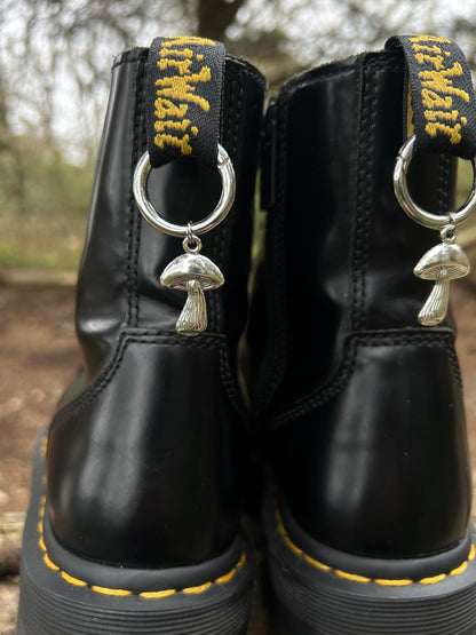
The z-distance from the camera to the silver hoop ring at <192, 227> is 25.3 centimetres.
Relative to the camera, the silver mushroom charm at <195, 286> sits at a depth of 24.9 centimetres.
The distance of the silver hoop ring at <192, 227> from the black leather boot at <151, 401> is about 6.1 centimetres.
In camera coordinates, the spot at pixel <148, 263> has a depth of 26.6 centimetres.
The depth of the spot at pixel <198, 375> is 26.7 centimetres.
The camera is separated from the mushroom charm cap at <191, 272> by 24.7 centimetres.
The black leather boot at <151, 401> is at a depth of 26.1 centimetres.
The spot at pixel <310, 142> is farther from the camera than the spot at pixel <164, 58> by 4.9 centimetres.
